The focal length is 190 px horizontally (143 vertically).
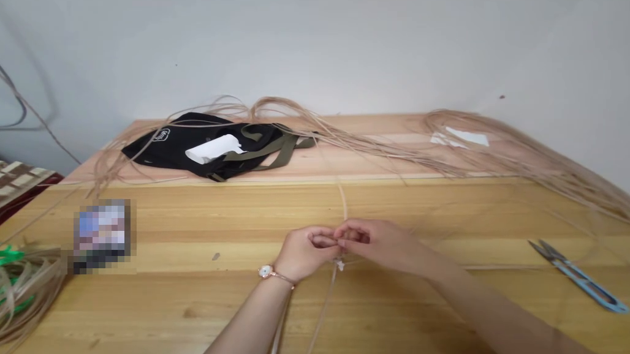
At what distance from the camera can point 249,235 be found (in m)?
0.307

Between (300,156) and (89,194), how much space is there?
0.479 m

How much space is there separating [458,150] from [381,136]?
19.0 cm

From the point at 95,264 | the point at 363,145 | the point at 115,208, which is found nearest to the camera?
the point at 95,264

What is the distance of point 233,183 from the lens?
1.331ft

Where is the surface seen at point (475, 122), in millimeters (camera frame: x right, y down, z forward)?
(474, -216, 674)

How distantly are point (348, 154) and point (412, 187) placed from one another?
17.3 centimetres

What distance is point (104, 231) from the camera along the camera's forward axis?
10.70 inches

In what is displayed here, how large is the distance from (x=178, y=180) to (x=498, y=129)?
2.904ft

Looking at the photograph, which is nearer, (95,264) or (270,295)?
(270,295)

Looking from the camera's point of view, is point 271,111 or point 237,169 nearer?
point 237,169

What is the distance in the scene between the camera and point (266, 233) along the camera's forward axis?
313 millimetres

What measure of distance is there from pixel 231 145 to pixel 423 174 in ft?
1.489

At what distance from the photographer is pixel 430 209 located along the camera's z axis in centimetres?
40.5

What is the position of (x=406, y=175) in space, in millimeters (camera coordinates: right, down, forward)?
(199, -3, 469)

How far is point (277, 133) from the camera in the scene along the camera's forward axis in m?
0.549

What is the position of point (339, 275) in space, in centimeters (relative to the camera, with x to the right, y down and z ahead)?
(3.3, 18.9, 28.0)

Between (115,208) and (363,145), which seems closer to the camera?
(115,208)

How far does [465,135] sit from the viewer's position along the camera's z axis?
0.610 m

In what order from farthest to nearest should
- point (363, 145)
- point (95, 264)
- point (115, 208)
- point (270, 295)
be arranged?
point (363, 145) > point (115, 208) > point (95, 264) > point (270, 295)

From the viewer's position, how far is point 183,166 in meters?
0.430

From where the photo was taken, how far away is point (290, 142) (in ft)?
1.744

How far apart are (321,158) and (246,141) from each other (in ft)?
0.693
